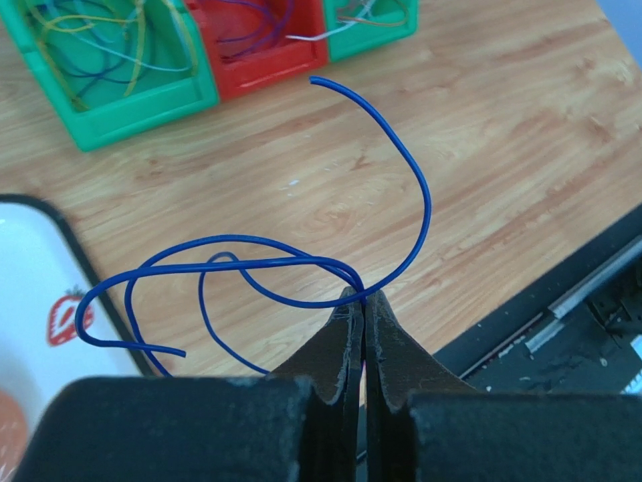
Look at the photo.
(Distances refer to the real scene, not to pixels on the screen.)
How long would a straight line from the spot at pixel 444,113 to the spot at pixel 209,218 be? Approx. 0.291 meters.
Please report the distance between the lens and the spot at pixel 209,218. Approx. 0.400 meters.
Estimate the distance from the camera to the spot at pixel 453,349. Approx. 0.420 meters.
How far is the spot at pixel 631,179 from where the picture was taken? Approx. 0.542 meters.
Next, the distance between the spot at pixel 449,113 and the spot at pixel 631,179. Approx. 0.279 meters.
